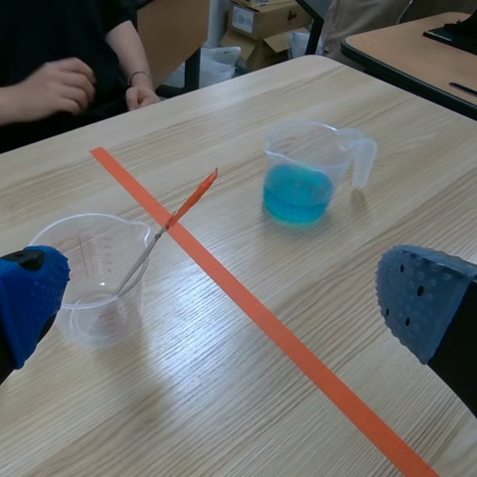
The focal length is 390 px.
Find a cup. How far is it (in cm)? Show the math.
Pixel: (311, 154)
Endpoints: (310, 222), (325, 124)
Apparent size = √((325 - 310)² + (222 - 124)²) = 99 px
True size ≈ 11.0 cm
Distance = focal length · true size / apparent size = 390 · 11.0 / 99 = 43.3 cm
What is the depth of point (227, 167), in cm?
51.9
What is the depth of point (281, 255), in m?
0.42
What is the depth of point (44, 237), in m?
0.31
